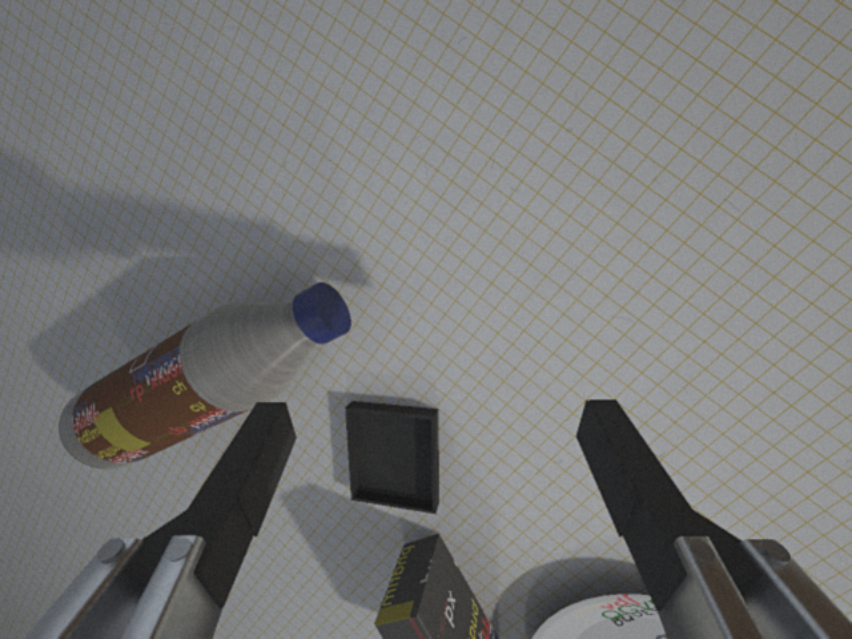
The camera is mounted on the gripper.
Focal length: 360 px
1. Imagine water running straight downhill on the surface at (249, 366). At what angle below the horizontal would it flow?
31°
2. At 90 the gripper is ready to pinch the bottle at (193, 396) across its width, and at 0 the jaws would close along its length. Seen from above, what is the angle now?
26°
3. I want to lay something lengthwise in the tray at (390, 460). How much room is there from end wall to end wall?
60 millimetres
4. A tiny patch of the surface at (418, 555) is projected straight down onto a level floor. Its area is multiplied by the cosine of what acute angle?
90°
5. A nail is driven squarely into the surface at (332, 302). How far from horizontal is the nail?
0°
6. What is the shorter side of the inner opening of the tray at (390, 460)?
52 millimetres
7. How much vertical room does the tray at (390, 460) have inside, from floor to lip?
8 millimetres
